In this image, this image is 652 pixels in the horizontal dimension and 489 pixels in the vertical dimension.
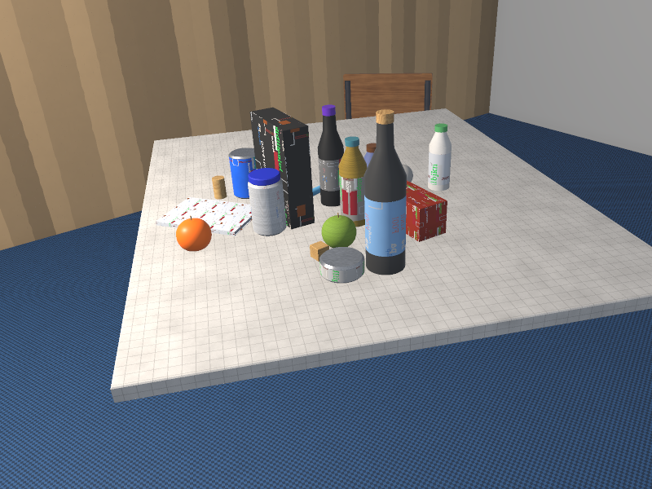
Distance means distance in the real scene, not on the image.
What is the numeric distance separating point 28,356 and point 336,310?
1868 millimetres

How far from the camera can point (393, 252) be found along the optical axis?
1.078 meters

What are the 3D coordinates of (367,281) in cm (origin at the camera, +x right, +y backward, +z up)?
(7.6, -108.3, -6.9)

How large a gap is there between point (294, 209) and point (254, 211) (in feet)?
0.289

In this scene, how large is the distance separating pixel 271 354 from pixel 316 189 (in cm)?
61.4

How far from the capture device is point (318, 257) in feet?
3.778

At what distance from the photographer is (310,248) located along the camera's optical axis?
1.166 m

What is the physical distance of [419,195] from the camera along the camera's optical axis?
1.231 meters

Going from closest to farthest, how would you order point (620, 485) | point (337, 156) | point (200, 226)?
point (200, 226), point (337, 156), point (620, 485)

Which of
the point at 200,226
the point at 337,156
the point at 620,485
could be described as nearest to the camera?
the point at 200,226

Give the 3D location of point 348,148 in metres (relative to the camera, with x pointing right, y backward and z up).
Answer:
(0.047, -1.217, 0.200)

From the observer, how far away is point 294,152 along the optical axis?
3.983 feet

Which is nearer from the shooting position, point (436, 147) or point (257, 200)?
point (257, 200)

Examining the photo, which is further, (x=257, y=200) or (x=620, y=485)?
(x=620, y=485)

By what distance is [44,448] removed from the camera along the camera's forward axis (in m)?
1.935

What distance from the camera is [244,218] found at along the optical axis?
1.326 meters

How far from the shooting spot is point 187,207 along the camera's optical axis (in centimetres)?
139.8

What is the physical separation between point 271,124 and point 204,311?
0.433 m

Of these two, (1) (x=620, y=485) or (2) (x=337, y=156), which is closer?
(2) (x=337, y=156)

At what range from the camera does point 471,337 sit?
958 millimetres

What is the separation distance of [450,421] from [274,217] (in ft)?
3.587

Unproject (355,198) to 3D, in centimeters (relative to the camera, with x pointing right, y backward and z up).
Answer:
(6.4, -124.9, 9.9)

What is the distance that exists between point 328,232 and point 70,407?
57.13 inches
